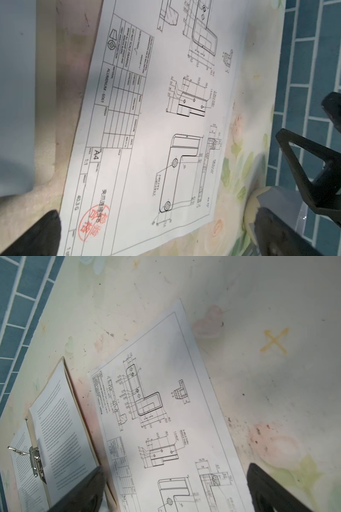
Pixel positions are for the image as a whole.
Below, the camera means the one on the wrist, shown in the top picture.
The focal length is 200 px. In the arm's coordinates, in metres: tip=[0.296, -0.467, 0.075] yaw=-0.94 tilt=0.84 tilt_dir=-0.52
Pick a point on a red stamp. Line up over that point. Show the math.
Red stamp: pixel (92, 218)
Where the gripper would land: (94, 173)
Offset right in the image ≈ -0.003 m
Offset up in the image ≈ -0.030 m
Image right, in the arm's axes = (cos(yaw), sin(yaw)) = (cos(-0.94), sin(-0.94)) = (0.590, -0.808)
Image up, in the arm's axes = (-sin(yaw), cos(yaw)) = (0.808, 0.590)
Move = offset right × image right + offset up × image up = -0.003 × (0.590, -0.808) + (-0.030) × (0.808, 0.590) = (-0.026, -0.015) m
Target = tip + move = (0.296, -0.467) + (-0.026, -0.015) = (0.270, -0.482) m
Length of the move = √((-0.026)² + (-0.015)²) = 0.030 m
Lined up already (within 0.02 m)? 0.030 ≥ 0.02, so no
